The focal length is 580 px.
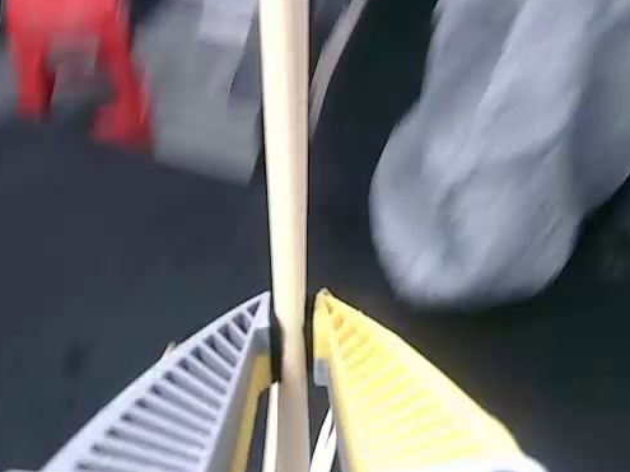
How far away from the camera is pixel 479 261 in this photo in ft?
1.173

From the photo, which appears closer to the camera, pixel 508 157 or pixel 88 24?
pixel 508 157

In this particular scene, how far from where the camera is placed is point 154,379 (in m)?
0.096

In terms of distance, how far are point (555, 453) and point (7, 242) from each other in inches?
16.07

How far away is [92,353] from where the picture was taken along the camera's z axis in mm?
384

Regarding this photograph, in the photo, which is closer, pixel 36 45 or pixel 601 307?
pixel 601 307

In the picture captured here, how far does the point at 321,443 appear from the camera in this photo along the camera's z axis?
0.359 m

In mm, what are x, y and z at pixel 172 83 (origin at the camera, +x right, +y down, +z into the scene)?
(-403, -432, 1615)

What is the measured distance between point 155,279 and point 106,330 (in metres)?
0.051

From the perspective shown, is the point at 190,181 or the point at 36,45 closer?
the point at 190,181

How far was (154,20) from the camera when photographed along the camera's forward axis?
182.2 centimetres

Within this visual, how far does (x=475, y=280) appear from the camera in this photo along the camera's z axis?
36.5 cm

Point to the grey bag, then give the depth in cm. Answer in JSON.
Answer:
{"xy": [558, 101], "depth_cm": 32.8}

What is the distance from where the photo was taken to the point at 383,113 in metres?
0.496

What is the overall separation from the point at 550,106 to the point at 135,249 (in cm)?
30.7

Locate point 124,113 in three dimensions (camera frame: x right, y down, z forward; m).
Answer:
(-0.496, -0.317, 1.489)

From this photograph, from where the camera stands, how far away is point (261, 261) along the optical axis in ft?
1.467

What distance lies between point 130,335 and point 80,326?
0.034 meters

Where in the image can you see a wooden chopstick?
(288, 101)
